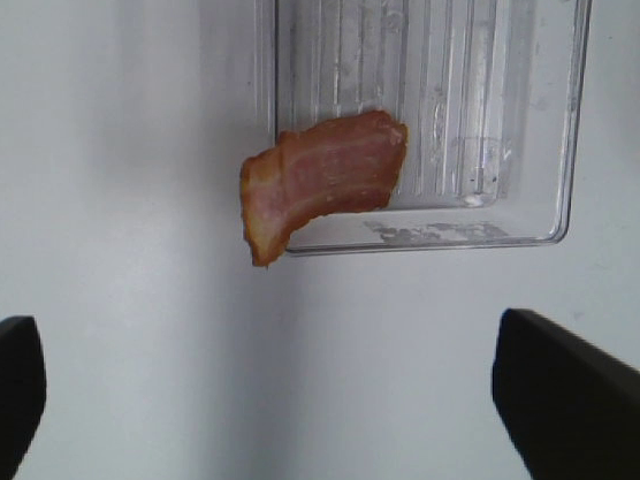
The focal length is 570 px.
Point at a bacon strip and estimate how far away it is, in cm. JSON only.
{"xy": [322, 176], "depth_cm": 27.5}
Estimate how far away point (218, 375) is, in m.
0.296
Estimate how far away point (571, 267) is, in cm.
31.4
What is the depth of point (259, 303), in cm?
29.2
